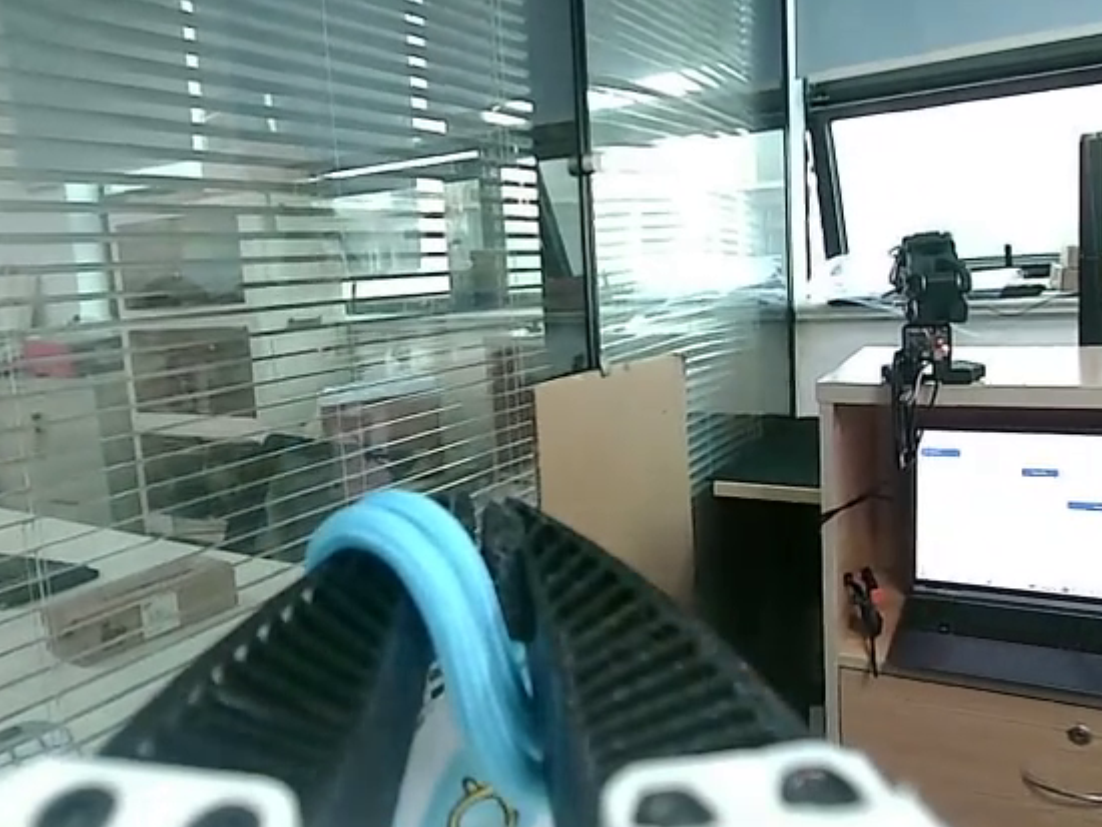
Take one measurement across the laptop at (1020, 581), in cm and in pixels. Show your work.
Physical span ≈ 36.0 cm
Endpoints: (1018, 685), (1025, 431)
Span in the image = √((1025 - 1018)² + (685 - 431)²) = 254 px
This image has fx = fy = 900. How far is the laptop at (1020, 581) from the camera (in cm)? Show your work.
Depth = focal length · physical span / span in the image = 900 · 36.0 / 254 = 127.6 cm
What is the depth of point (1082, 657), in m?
1.281
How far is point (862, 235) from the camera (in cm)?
240.8
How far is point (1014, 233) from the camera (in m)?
2.254
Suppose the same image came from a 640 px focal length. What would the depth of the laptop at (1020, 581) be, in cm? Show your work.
Depth = focal length · physical span / span in the image = 640 · 36.0 / 254 = 90.7 cm
